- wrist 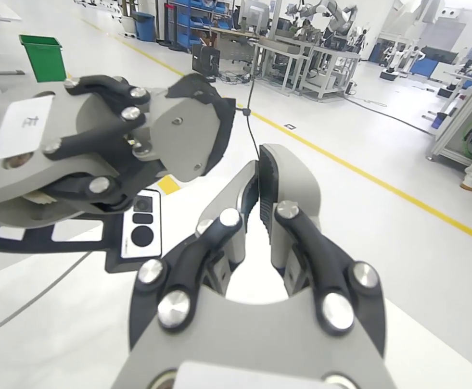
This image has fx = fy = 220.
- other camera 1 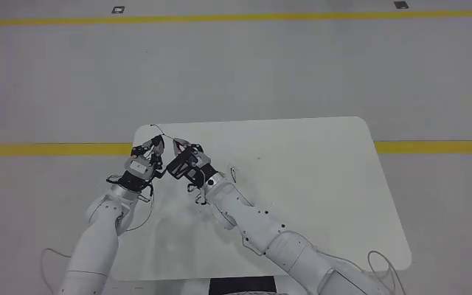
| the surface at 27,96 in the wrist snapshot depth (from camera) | 0.12 m |
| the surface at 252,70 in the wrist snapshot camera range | 3.57 m |
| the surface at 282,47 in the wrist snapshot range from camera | 3.21 m |
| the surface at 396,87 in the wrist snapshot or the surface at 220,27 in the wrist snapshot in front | the surface at 220,27 in the wrist snapshot |
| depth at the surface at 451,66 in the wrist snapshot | 4.33 m |
